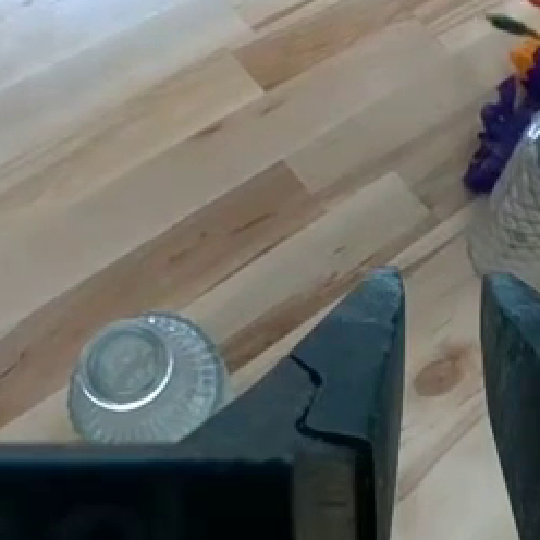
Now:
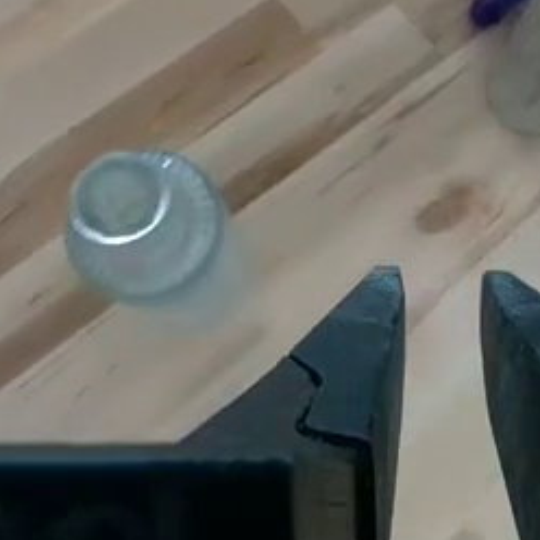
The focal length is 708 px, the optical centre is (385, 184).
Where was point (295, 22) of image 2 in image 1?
[300, 185]
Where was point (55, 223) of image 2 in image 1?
[55, 378]
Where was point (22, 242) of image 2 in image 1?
[21, 396]
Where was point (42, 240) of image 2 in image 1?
[40, 396]
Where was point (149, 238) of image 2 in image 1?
[152, 404]
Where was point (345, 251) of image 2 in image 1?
hidden
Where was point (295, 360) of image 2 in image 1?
on the gripper
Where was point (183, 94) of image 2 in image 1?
[191, 252]
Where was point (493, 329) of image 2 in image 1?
on the gripper
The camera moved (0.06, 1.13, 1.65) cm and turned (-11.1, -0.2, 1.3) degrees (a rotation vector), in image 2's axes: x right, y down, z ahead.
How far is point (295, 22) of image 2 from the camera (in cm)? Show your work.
In image 1: (300, 185)
Lens distortion: small
Without the rotation = (300, 185) rotated by (11.1, 0.2, -1.3) degrees = (299, 48)
Shift in y = 48 - 22 = 26 px
Pixels from centre = 48 - 184 = -136 px
Depth = (focal length * move down - pixels from centre * move ahead) / shift = (708 * 1.13 - (-136) * 1.65) / 26 = (800.04 - (-224.4)) / 26 = 1024.44 / 26 = 39.4 cm
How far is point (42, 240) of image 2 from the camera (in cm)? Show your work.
In image 1: (40, 396)
Lens distortion: small
Without the rotation = (40, 396) rotated by (11.1, 0.2, -1.3) degrees = (59, 260)
Shift in y = 260 - 240 = 20 px
Pixels from centre = 260 - 184 = 76 px
Depth = (focal length * move down - pixels from centre * move ahead) / shift = (708 * 1.13 - 76 * 1.65) / 20 = (800.04 - 125.4) / 20 = 674.64 / 20 = 33.7 cm
